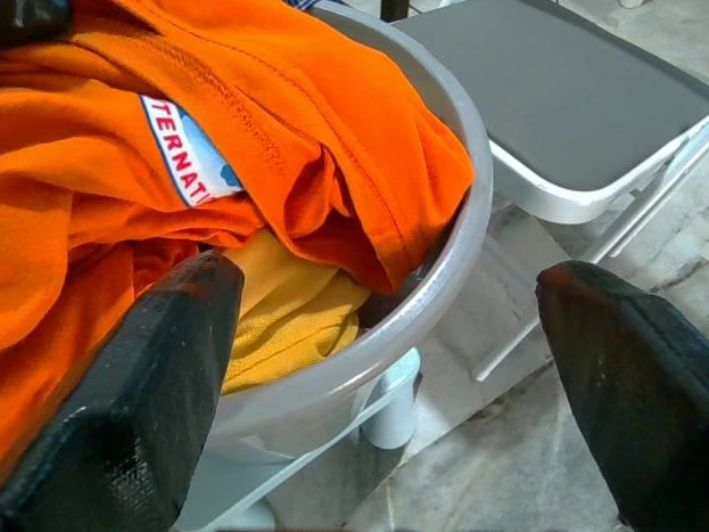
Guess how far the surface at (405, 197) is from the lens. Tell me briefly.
0.217 metres.
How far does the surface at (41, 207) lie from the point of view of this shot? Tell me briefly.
0.127 metres from the camera.
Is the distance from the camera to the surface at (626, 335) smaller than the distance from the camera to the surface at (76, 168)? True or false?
True
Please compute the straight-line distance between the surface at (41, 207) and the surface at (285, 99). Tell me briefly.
About 0.091 metres.
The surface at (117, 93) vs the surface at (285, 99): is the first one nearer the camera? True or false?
True
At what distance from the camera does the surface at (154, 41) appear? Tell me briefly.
It's about 0.163 metres away.
